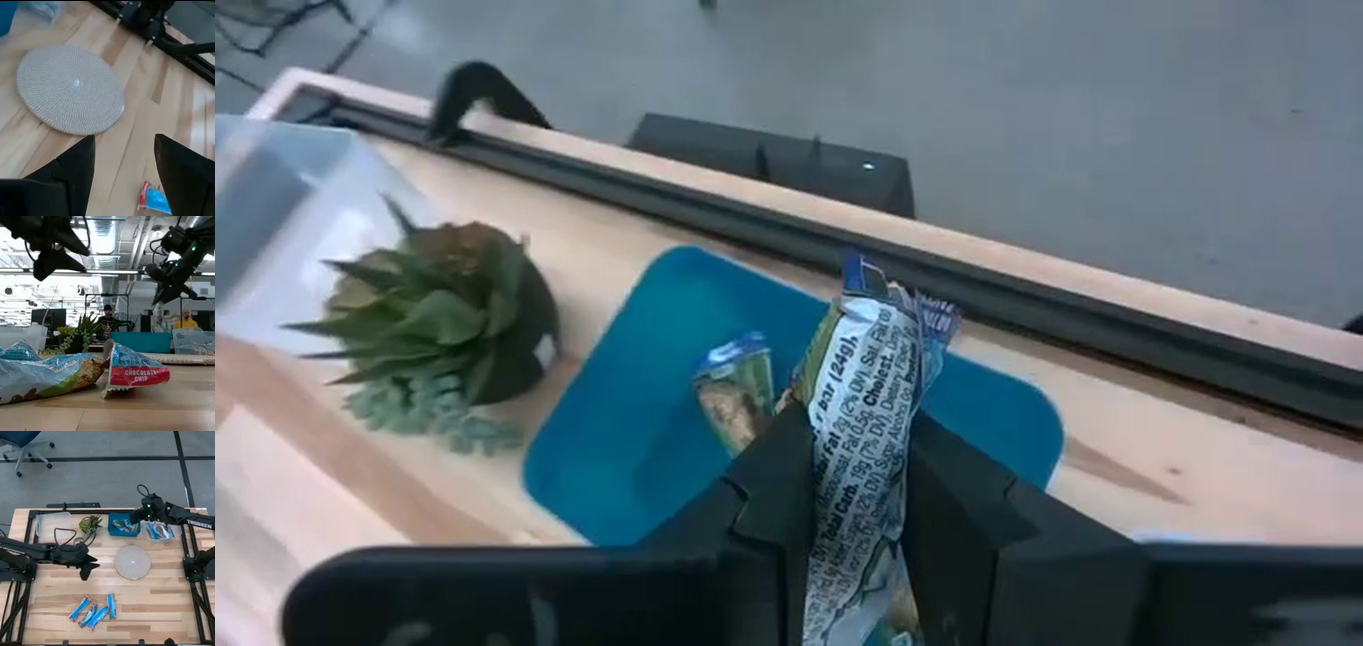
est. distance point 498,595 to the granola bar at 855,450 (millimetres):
63
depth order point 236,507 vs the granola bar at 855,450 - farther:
point 236,507
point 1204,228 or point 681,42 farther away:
point 681,42
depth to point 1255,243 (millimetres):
1017
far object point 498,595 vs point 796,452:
point 796,452
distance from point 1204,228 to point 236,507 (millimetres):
1333
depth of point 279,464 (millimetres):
370
